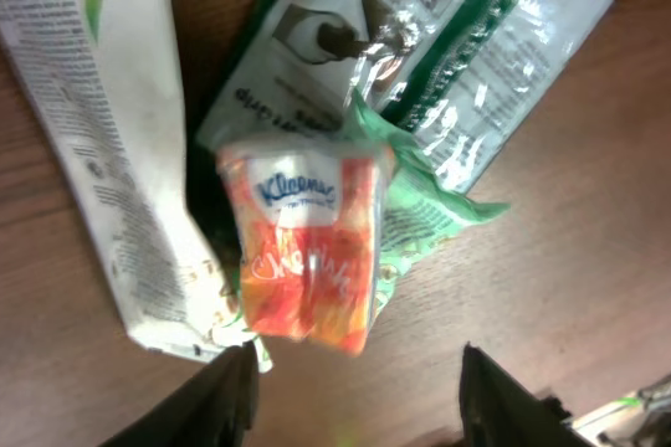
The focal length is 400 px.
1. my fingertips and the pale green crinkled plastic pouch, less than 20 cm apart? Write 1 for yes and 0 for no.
1
